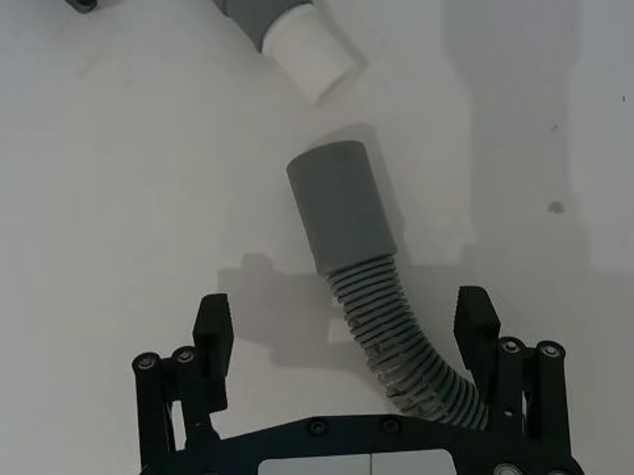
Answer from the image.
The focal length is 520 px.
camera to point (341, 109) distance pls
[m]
Roughly 0.197m.
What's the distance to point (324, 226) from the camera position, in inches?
Depth: 7.0in.
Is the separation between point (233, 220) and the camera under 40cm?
yes
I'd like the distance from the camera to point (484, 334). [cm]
The camera is 15.9cm from point (484, 334).
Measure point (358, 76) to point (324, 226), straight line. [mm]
62mm or so.
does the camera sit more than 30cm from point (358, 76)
no
